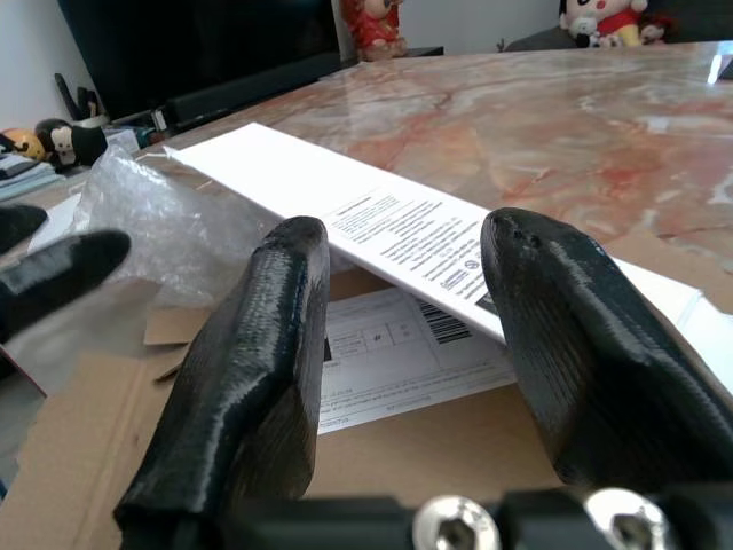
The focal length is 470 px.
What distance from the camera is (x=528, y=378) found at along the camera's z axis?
81 mm

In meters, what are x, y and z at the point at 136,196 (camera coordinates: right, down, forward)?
(-0.128, -0.040, 0.263)

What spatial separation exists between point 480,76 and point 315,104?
0.252 m

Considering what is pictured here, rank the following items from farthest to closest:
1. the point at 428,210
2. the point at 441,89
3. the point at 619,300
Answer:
the point at 441,89 → the point at 428,210 → the point at 619,300

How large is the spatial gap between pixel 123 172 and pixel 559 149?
332 millimetres

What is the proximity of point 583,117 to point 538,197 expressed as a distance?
195mm

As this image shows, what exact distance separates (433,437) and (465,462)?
0.014 m

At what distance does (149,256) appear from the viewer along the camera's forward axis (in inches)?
10.23

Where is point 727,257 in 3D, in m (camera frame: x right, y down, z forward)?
(0.185, -0.005, 0.233)

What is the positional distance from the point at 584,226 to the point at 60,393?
0.291m

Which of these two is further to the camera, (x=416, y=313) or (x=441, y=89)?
(x=441, y=89)

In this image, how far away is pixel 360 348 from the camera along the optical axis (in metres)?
0.199

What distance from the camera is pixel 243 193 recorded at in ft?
0.741

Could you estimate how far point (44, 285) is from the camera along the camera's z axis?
0.205 meters

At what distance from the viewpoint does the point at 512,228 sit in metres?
0.081

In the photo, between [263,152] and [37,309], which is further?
[263,152]

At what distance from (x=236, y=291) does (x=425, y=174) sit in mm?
337

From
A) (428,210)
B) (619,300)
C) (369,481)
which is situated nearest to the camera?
(619,300)

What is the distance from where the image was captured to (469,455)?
5.76 inches

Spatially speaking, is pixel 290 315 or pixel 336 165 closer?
pixel 290 315

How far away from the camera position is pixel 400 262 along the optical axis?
16.6 cm

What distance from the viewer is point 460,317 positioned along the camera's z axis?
0.143m

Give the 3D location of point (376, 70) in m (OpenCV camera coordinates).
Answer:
(0.024, -0.375, 0.880)
